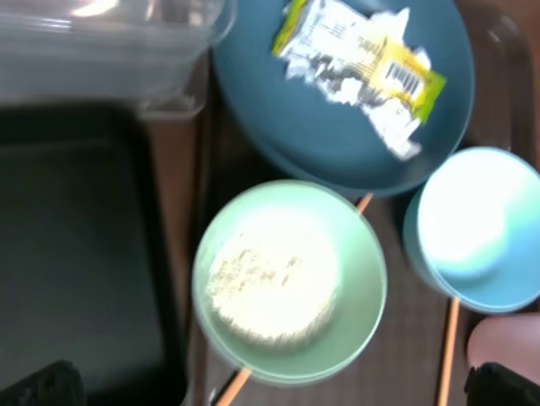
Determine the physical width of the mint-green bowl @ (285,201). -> approx. 120 millimeters
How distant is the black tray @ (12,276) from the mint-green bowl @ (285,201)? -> approx. 171 millimeters
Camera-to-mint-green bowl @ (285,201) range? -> approx. 276 millimeters
